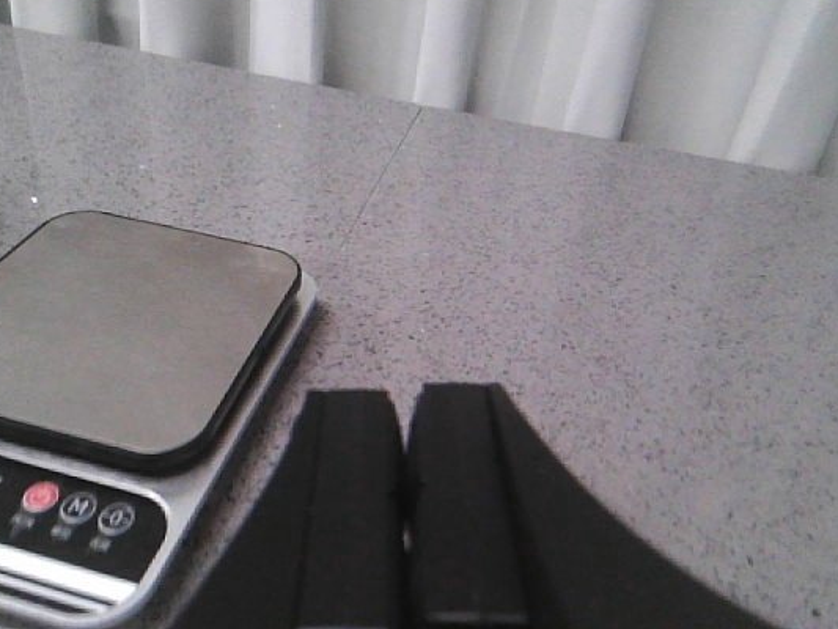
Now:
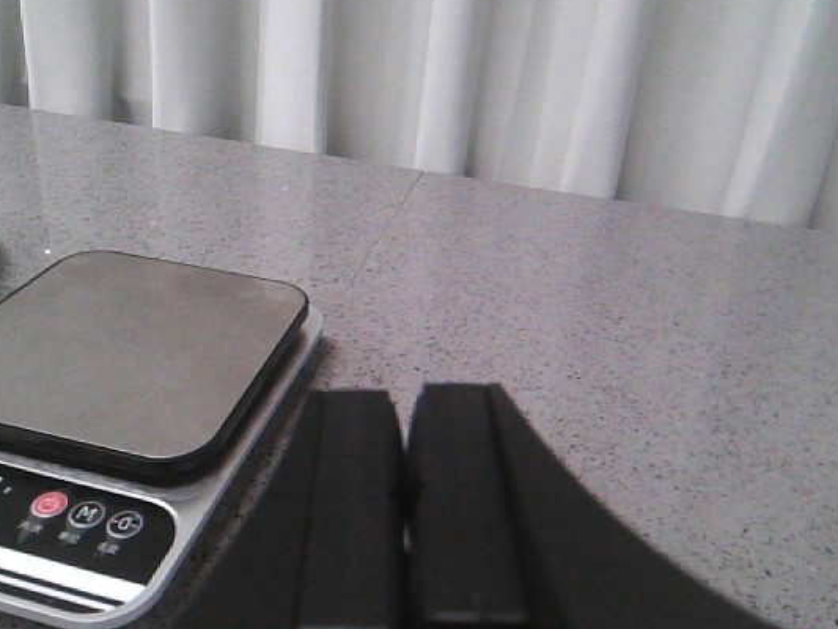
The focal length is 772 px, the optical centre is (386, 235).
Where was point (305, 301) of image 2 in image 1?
[298, 270]
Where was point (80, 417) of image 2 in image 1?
[70, 406]
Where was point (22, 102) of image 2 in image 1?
[4, 19]
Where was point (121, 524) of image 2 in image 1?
[113, 519]
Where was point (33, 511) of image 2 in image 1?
[25, 504]
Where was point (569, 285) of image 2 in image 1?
[568, 241]
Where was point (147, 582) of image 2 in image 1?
[139, 580]
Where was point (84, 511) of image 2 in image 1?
[75, 505]
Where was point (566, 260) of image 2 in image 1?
[566, 211]
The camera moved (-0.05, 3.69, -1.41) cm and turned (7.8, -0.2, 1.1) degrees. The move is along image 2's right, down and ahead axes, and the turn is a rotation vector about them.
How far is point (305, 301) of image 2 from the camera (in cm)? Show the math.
Match in image 1: (298, 270)
Lens distortion: small
Without the rotation = (298, 270) rotated by (-7.8, 0.2, -1.1) degrees = (301, 378)
Shift in y = 378 - 301 = 77 px
Pixels from centre = 378 - 235 = 143 px
Depth = (focal length * move down - pixels from centre * move ahead) / shift = (772 * 3.69 - 143 * (-1.41)) / 77 = (2848.68 - (-201.63)) / 77 = 3050.31 / 77 = 39.6 cm
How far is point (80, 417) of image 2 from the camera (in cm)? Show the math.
Match in image 1: (70, 406)
Lens distortion: small
Without the rotation = (70, 406) rotated by (-7.8, 0.2, -1.1) degrees = (65, 526)
Shift in y = 526 - 417 = 109 px
Pixels from centre = 526 - 235 = 291 px
Depth = (focal length * move down - pixels from centre * move ahead) / shift = (772 * 3.69 - 291 * (-1.41)) / 109 = (2848.68 - (-410.31)) / 109 = 3258.99 / 109 = 29.9 cm
